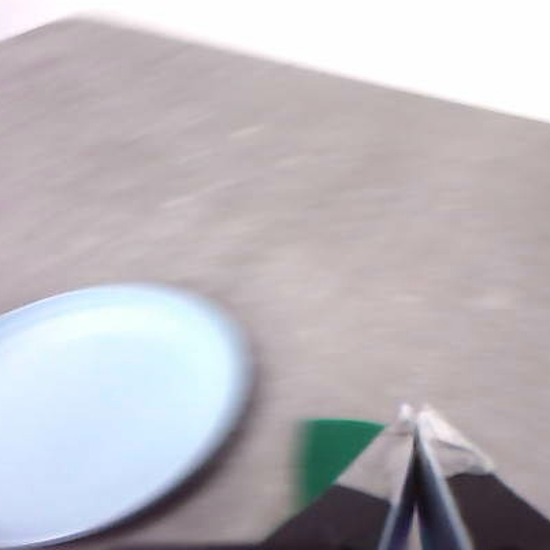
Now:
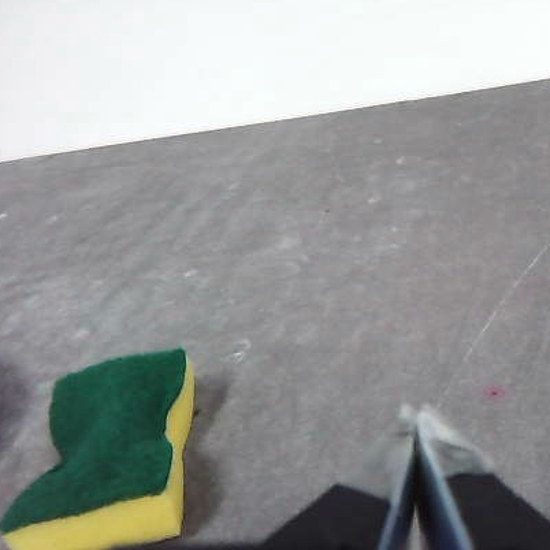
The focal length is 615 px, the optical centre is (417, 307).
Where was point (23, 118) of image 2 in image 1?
[269, 25]
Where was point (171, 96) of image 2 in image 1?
[412, 56]
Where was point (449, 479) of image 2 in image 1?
on the gripper
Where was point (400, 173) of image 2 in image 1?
out of view
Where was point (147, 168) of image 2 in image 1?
[371, 131]
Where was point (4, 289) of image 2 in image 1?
[240, 242]
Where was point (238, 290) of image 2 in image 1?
[447, 344]
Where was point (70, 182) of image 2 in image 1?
[299, 118]
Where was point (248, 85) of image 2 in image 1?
[488, 73]
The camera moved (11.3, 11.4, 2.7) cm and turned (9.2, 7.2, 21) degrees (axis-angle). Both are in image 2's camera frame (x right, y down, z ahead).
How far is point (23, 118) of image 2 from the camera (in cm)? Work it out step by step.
Match in image 1: (269, 25)
Lens distortion: small
Corrected for the turn = (269, 25) rotated by (-9.2, -7.2, -21) degrees = (121, 209)
Disparity in x = 121 − 23 = 98 px
Pixels from centre = 121 − 417 = -296 px
Depth = (focal length × move right − pixels from centre × move ahead) / disparity = (615 × 11.3 − (-296) × 2.7) / 98 = (6949.5 − (-799.2)) / 98 = 7748.7 / 98 = 79.1 cm
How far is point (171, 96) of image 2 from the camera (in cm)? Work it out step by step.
Match in image 1: (412, 56)
Lens distortion: small
Corrected for the turn = (412, 56) rotated by (-9.2, -7.2, -21) degrees = (268, 191)
Disparity in x = 268 − 171 = 97 px
Pixels from centre = 268 − 417 = -149 px
Depth = (focal length × move right − pixels from centre × move ahead) / disparity = (615 × 11.3 − (-149) × 2.7) / 97 = (6949.5 − (-402.3)) / 97 = 7351.8 / 97 = 75.8 cm
